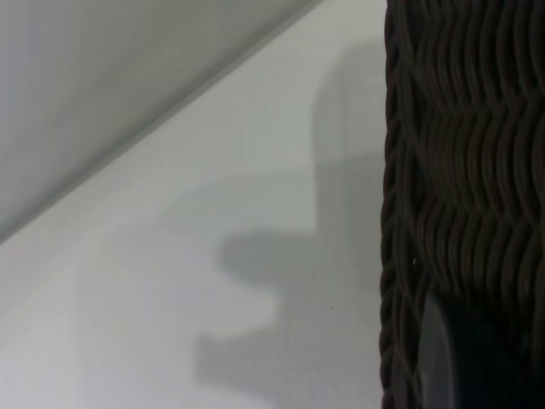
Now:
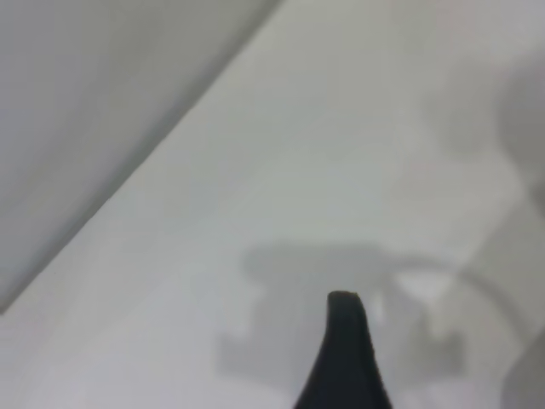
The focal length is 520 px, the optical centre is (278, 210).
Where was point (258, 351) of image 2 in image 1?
[267, 344]
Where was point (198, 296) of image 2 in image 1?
[211, 272]
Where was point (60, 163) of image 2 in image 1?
[86, 95]
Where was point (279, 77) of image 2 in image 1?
[343, 47]
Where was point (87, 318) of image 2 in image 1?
[83, 272]
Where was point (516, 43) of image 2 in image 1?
out of view
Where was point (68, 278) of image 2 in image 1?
[70, 225]
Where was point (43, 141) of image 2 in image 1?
[72, 65]
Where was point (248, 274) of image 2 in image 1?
[270, 257]
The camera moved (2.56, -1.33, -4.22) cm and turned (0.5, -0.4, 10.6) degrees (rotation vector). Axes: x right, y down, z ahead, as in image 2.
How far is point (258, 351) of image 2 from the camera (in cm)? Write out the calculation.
In image 1: (267, 344)
Lens distortion: small
Corrected for the turn = (267, 344) rotated by (-0.5, 0.4, -10.6) degrees = (296, 348)
Disparity in x = 296 − 258 = 38 px
Pixels from centre = 296 − 278 = 18 px
Depth = (focal length × move right − pixels from centre × move ahead) / disparity = (520 × 2.56 − 18 × (-4.22)) / 38 = (1331.2 − (-75.96)) / 38 = 1407.16 / 38 = 37.0 cm
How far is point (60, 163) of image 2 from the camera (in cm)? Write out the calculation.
In image 1: (86, 95)
Lens distortion: small
Corrected for the turn = (86, 95) rotated by (-0.5, 0.4, -10.6) degrees = (73, 137)
Disparity in y = 137 − 163 = -26 px
Pixels from centre = 137 − 210 = -73 px
Depth = (focal length × move down − pixels from centre × move ahead) / disparity = (520 × (-1.33) − (-73) × (-4.22)) / (-26) = (-691.6 − 308.06) / (-26) = -999.66 / (-26) = 38.4 cm
